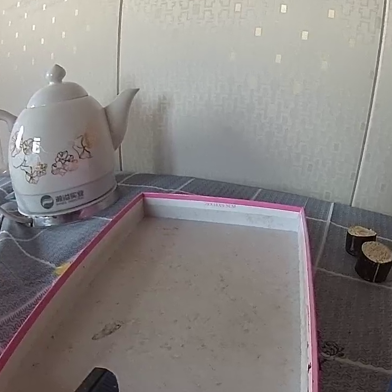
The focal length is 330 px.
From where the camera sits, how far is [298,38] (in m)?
0.388

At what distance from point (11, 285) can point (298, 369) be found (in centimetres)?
24.8

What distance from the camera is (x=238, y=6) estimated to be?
40.3 cm

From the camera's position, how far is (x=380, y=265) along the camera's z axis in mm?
252

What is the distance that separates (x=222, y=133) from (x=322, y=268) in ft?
0.873

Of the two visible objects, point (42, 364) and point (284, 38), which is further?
point (284, 38)

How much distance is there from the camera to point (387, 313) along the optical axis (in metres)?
0.222

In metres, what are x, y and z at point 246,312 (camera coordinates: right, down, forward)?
(0.037, 0.087, 0.231)

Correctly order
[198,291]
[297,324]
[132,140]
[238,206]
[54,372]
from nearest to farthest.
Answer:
[54,372] → [297,324] → [198,291] → [238,206] → [132,140]

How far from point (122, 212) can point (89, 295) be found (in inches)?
4.13

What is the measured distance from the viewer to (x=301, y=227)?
12.53 inches

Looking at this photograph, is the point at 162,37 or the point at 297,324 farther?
the point at 162,37

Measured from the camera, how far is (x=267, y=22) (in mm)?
396

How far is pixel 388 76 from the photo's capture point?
353mm

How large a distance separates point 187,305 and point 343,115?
0.323m

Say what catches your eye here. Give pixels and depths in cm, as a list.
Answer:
- white floral kettle (63,160): 36.2 cm
- pink-rimmed tray (310,309): 19.1 cm

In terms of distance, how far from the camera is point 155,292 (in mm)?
256

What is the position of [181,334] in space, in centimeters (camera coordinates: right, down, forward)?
(-1.2, 9.5, 21.2)
